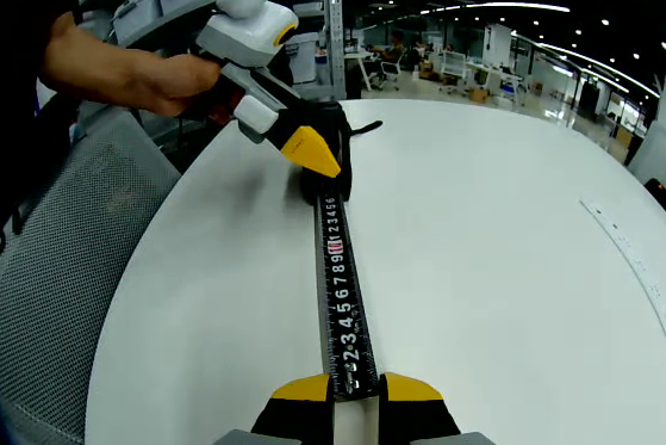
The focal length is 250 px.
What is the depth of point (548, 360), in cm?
12.5
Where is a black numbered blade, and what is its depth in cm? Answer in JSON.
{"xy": [350, 366], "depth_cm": 11.3}
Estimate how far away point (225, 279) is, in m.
0.176
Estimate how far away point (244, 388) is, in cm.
12.2
